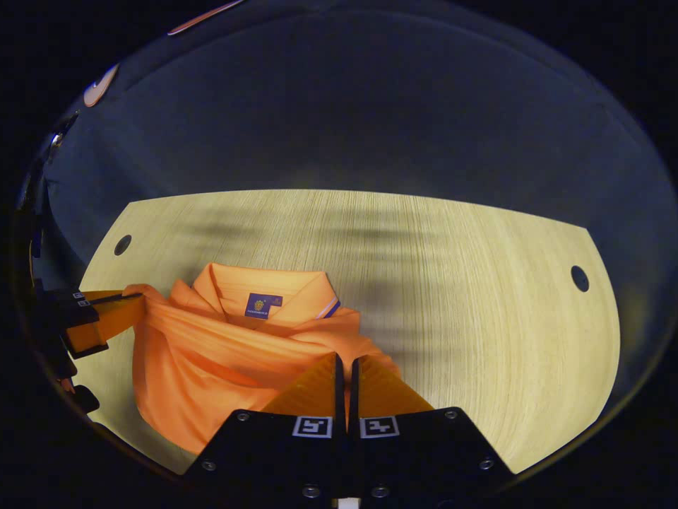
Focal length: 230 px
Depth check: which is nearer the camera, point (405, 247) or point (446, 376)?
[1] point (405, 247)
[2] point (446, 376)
2
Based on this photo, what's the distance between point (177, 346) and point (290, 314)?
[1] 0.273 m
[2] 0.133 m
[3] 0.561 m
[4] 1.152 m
2
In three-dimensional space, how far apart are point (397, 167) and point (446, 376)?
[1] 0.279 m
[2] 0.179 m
1
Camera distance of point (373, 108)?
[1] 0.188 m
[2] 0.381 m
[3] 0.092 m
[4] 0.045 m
1
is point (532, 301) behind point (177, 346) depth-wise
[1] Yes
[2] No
1
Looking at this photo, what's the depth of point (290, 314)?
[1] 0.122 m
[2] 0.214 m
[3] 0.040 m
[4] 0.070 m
2
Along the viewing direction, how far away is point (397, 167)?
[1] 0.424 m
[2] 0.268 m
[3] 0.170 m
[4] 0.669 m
2
